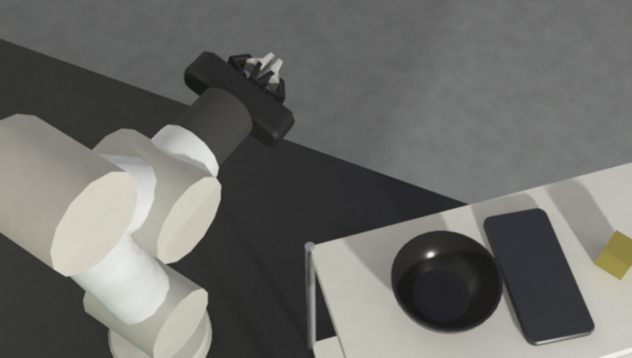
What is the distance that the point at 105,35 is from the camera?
2.644 metres

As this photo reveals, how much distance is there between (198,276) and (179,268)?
3.2cm

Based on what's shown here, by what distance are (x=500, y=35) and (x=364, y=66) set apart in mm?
502

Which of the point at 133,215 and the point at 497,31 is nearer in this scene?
the point at 133,215

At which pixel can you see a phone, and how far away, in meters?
(537,277), 0.768 meters

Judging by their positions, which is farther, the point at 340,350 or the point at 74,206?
the point at 340,350

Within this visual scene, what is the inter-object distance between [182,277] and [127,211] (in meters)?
0.266

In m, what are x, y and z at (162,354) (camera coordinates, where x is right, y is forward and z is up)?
(-0.187, 0.924, -0.214)

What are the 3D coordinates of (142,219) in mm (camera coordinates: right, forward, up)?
(-171, 745, -40)

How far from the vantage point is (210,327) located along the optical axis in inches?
40.70

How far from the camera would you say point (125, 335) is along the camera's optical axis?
91.3cm

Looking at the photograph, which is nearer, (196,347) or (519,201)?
(519,201)

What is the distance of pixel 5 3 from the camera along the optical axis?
273.4 centimetres

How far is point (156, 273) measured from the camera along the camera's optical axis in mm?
856

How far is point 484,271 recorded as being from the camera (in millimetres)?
757

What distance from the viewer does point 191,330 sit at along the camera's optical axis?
0.967 m

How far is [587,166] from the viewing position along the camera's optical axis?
2.332 meters

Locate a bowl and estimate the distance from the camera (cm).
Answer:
[446, 282], 77.0 cm

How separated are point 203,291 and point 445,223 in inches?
12.60
